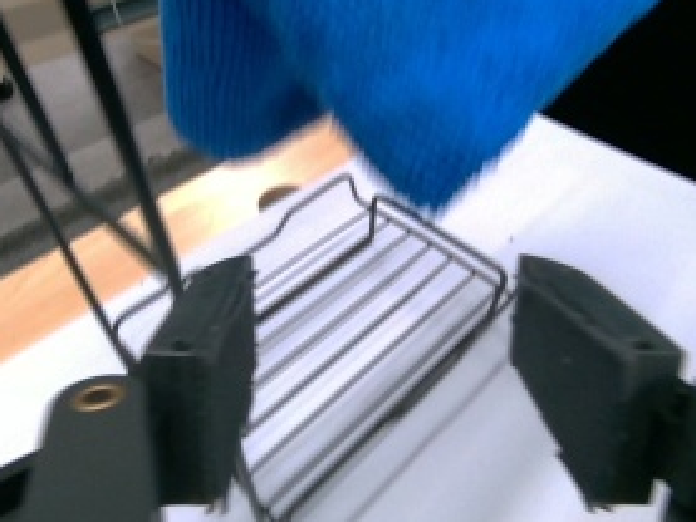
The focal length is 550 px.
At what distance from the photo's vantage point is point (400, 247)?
1.360ft

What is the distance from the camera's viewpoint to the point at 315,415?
313 mm

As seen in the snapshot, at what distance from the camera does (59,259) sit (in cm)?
41.7

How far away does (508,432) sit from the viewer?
309 millimetres

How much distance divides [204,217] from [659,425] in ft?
1.377

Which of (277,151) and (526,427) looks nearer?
(526,427)

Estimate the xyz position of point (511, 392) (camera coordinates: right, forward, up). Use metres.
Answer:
(0.097, 0.328, -0.079)

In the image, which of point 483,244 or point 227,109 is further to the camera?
point 483,244

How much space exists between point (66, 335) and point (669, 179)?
496 millimetres

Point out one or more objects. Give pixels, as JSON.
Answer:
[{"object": "towel", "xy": [398, 66]}]

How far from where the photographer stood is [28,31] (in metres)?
1.174

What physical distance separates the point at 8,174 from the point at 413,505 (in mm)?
1545

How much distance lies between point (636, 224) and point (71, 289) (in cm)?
43.9

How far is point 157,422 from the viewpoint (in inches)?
2.79

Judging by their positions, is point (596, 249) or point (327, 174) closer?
point (596, 249)

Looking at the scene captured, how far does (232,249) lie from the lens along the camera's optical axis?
405 mm

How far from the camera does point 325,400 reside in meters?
0.320

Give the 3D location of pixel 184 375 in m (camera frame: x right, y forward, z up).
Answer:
(-0.021, 0.069, -0.015)
